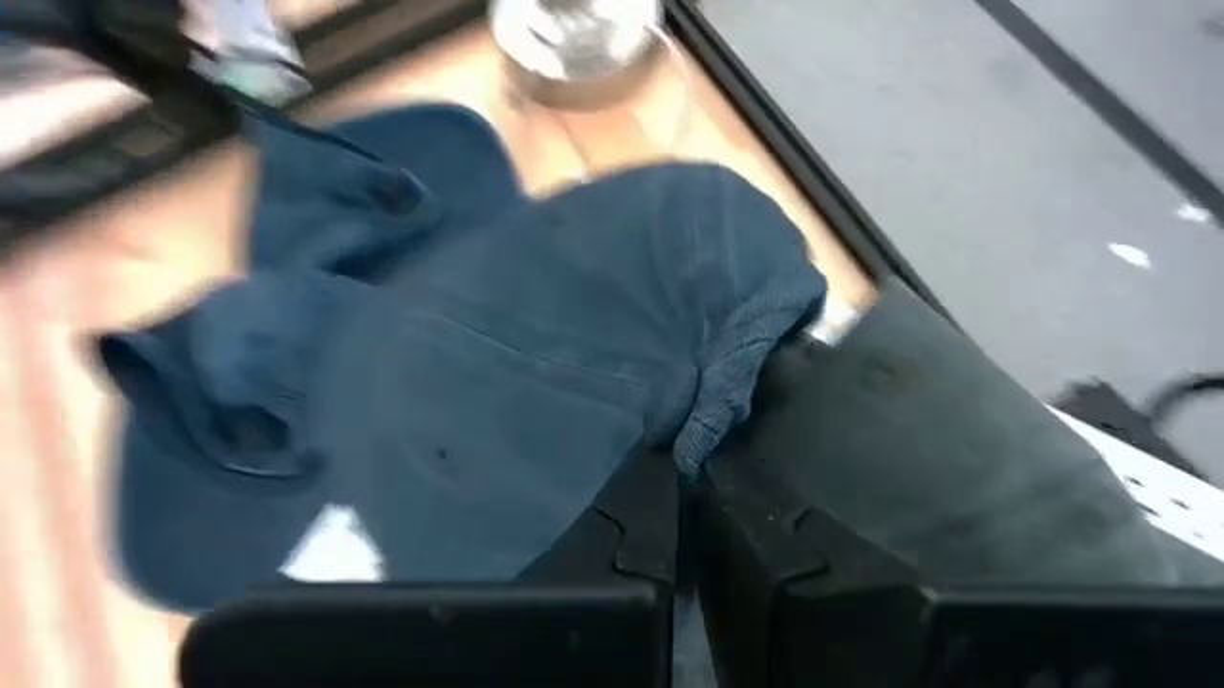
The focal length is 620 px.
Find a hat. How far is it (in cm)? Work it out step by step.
Position in the image: (389, 180)
Endpoints: (122, 567), (415, 105)
Span in the image = sqrt((415 - 122)**2 + (567 - 105)**2) = 547 px
Real span ~ 35.4 cm
Depth = focal length * real span / span in the image = 620 * 35.4 / 547 = 40.1 cm
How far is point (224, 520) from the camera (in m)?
0.386
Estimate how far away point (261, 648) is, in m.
0.035
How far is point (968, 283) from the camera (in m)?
1.290
